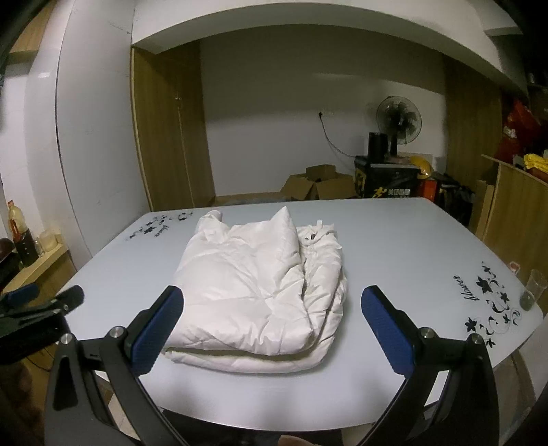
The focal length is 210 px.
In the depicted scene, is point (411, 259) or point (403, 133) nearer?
point (411, 259)

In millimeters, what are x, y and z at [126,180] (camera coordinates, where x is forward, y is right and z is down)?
(963, -856, -289)

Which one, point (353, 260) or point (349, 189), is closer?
point (353, 260)

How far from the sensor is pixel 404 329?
2.68 inches

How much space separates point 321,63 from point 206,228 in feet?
6.095

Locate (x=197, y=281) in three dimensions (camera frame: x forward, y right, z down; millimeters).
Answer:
(372, -146, 96)

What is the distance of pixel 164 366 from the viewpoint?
25.8cm

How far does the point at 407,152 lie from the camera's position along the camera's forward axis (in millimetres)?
1677

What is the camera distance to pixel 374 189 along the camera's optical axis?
1.524 metres

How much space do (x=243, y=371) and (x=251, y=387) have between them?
0.103 feet

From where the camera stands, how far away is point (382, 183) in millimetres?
1480

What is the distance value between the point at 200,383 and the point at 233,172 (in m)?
1.991

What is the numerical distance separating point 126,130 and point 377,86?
6.808 ft

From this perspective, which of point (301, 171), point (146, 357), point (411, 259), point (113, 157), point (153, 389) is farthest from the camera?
point (301, 171)

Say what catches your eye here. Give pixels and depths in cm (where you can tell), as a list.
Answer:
- jacket (260, 288): 35.6 cm
- small glass (531, 290)
- fan (399, 120): 129.9 cm

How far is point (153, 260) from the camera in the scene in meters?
0.559

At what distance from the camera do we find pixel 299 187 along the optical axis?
1.576 metres

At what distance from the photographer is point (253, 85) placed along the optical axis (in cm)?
161.8
